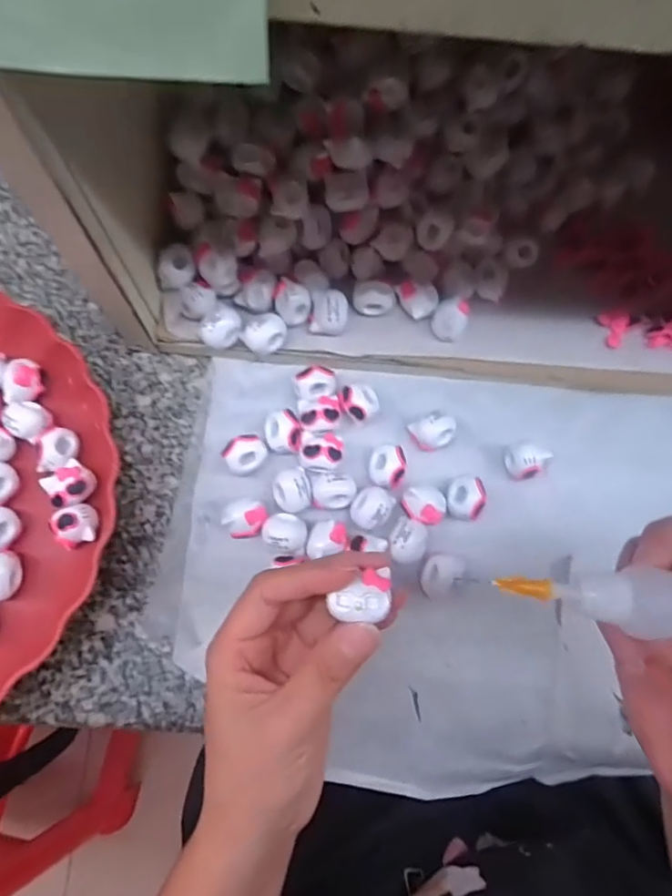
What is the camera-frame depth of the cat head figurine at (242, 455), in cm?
30.7
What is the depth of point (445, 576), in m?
0.28
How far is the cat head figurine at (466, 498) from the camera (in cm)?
30.6
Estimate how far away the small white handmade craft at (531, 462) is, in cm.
31.1
